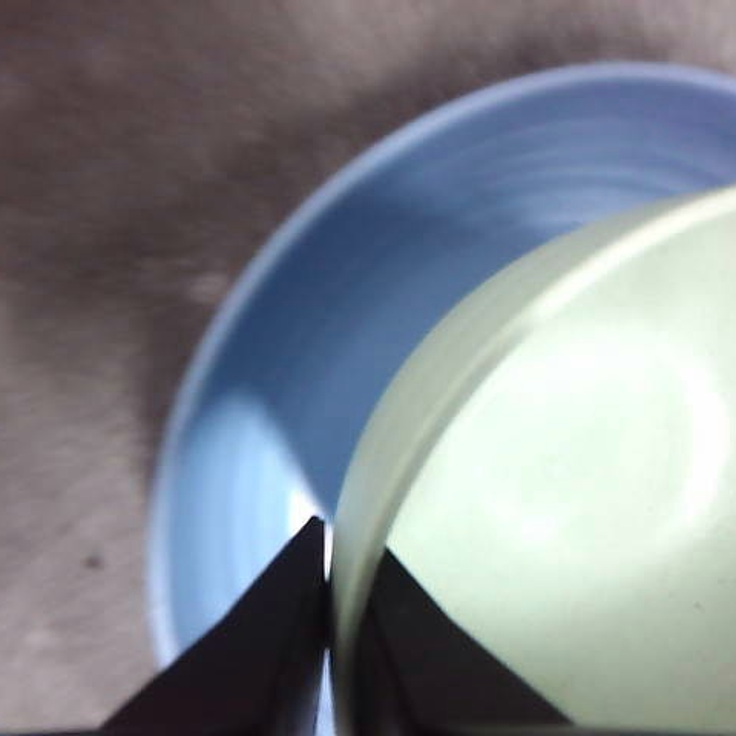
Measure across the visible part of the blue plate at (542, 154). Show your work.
Actual size ≈ 14.5 cm
Opposite edges: (153, 492), (706, 72)
Size in pixels = √((706 − 153)² + (492 − 72)²) = 694 px
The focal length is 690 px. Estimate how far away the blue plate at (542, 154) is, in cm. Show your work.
Depth = focal length × actual size / size in pixels = 690 × 14.5 / 694 = 14.4 cm
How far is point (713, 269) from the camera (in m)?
0.14
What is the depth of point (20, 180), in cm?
14.9
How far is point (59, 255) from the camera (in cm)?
15.2
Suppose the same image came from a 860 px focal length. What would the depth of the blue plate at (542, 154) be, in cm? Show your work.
Depth = focal length × actual size / size in pixels = 860 × 14.5 / 694 = 18.0 cm
